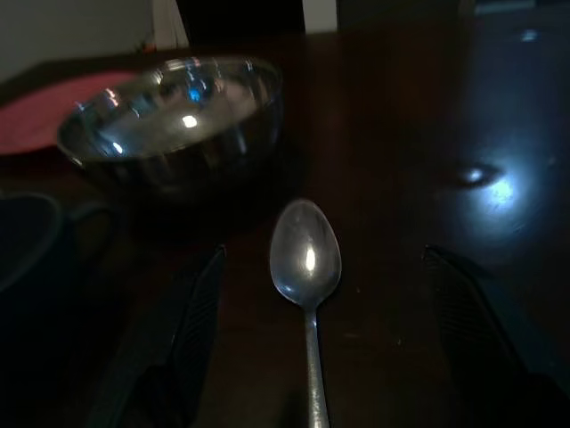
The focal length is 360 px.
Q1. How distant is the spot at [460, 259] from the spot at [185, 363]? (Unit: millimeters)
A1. 72 mm.

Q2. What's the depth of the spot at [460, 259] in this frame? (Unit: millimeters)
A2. 94 mm.

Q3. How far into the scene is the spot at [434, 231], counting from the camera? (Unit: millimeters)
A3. 199 mm.

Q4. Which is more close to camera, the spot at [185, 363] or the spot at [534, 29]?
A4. The spot at [185, 363].

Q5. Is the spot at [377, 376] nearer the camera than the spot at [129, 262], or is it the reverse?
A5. The spot at [377, 376].

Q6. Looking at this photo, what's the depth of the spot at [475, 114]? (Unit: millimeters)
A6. 289 mm.

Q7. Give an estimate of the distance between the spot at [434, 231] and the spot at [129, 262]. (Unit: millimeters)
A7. 178 mm.

